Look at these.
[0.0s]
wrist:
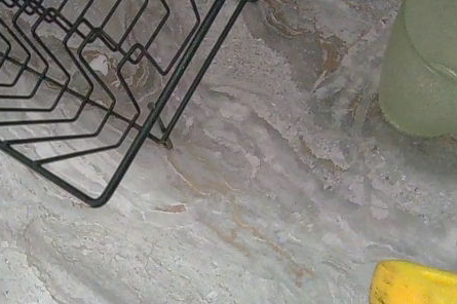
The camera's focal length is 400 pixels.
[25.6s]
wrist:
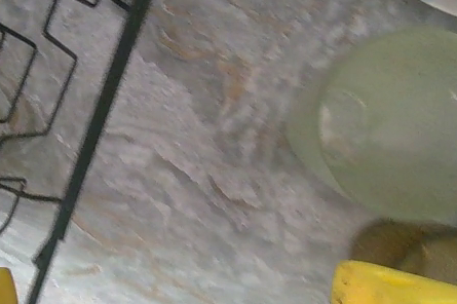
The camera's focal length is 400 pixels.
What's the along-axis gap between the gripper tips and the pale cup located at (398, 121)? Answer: 8 centimeters
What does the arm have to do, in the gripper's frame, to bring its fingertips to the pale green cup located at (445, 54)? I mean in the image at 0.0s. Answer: 13 centimeters to the right, 3 centimeters up and 11 centimeters forward
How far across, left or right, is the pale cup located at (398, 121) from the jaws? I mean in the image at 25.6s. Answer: 9 centimeters to the right
